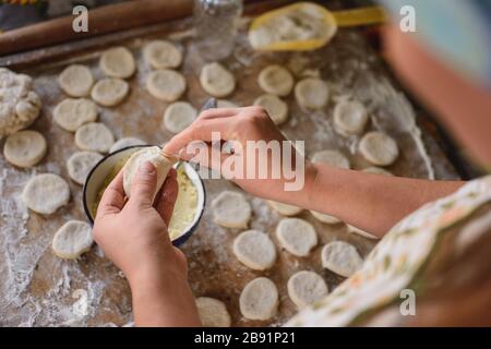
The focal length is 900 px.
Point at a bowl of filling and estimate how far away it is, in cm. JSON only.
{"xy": [182, 202], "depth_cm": 116.1}
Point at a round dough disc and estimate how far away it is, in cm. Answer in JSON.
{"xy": [142, 158], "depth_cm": 107.8}
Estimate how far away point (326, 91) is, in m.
1.381
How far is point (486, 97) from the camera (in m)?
0.716
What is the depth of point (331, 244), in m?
1.212
